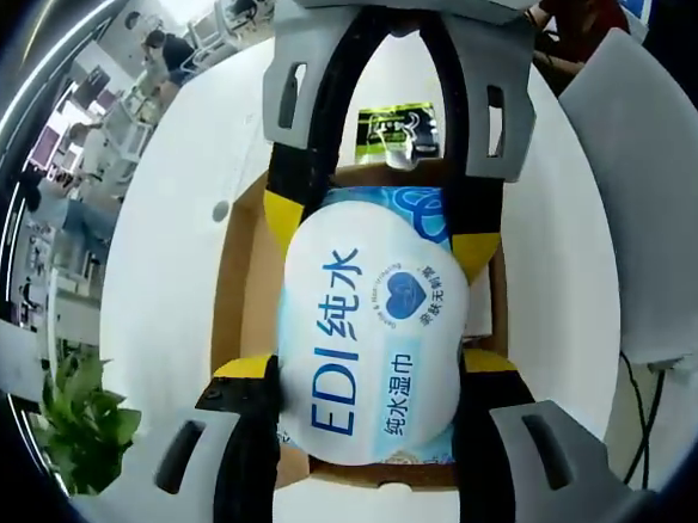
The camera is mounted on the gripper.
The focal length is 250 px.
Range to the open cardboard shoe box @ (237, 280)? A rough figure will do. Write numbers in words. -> three hundred ten millimetres
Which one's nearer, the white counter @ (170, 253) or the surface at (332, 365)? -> the surface at (332, 365)
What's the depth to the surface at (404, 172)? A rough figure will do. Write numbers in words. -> two hundred twenty-one millimetres
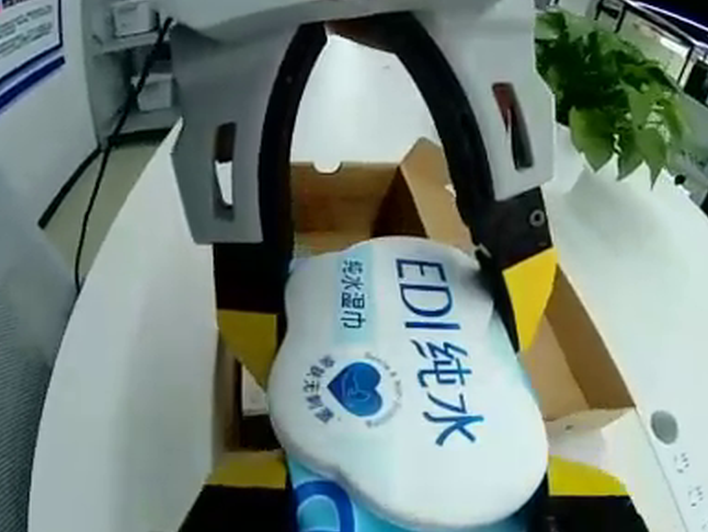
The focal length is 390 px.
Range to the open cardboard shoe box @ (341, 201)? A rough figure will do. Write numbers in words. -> four hundred twenty-five millimetres
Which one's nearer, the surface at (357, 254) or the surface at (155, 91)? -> the surface at (357, 254)
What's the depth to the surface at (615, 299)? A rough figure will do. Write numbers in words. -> four hundred eight millimetres
